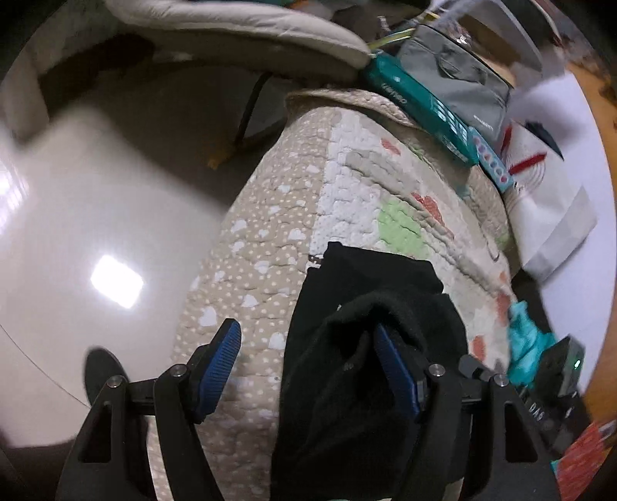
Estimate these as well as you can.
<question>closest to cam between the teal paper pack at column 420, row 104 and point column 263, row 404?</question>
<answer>Point column 263, row 404.</answer>
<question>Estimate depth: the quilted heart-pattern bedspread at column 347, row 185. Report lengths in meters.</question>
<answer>0.249 m.</answer>
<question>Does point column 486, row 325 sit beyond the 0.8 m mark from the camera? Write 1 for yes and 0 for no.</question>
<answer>0</answer>
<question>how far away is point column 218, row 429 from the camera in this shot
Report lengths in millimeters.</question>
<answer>123 mm.</answer>
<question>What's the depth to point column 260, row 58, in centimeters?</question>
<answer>27.2 cm.</answer>
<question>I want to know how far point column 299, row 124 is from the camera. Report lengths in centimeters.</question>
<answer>32.4 cm.</answer>
